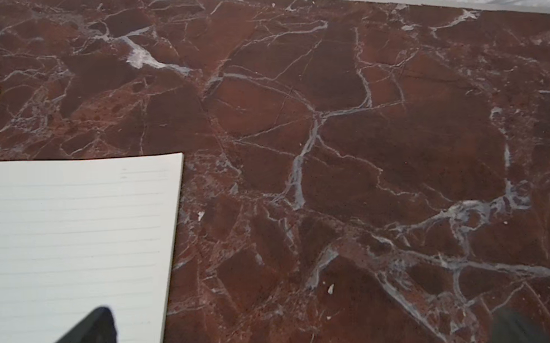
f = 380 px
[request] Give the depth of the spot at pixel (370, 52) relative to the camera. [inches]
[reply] 13.7 inches
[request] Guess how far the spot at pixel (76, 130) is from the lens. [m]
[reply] 0.322 metres
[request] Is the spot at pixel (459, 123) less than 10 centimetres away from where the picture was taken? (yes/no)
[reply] no
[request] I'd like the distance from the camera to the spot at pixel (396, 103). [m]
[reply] 0.318 metres
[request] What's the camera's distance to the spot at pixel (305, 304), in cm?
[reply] 25.4 centimetres
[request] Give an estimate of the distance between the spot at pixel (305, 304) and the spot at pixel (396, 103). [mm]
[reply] 171 millimetres
